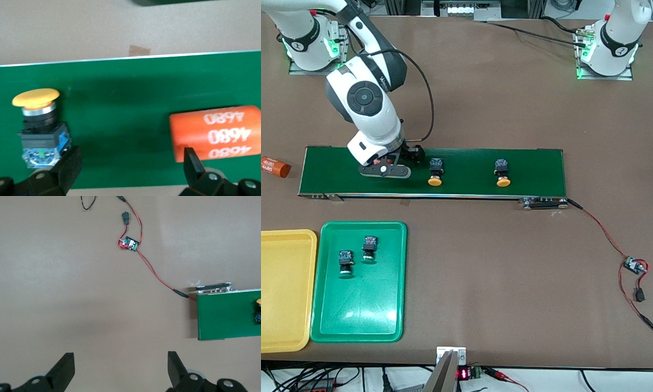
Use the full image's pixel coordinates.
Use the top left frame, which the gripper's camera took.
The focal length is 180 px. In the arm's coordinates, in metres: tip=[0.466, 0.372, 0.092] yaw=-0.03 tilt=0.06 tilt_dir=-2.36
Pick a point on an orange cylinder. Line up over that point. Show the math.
Orange cylinder: at (220, 132)
Going straight down, the gripper lands at: (136, 138)
Offset right in the picture: about 0.077 m
Offset up in the picture: about 0.020 m
Picture right, in the arm's axes = (cos(yaw), sin(yaw)) = (cos(-0.03), sin(-0.03)) = (1.000, -0.030)
Picture up, in the arm's axes = (-sin(yaw), cos(yaw)) = (0.030, 1.000)
Move = offset right * picture right + offset up * picture up = 0.077 * (1.000, -0.030) + 0.020 * (0.030, 1.000) = (0.078, 0.018) m
Goal = tip + move = (0.466, 0.372) + (0.078, 0.018) = (0.544, 0.390) m
Distance to move = sqrt(0.078^2 + 0.018^2) = 0.080 m
Already lined up (within 0.02 m)? 0.080 >= 0.02, so no
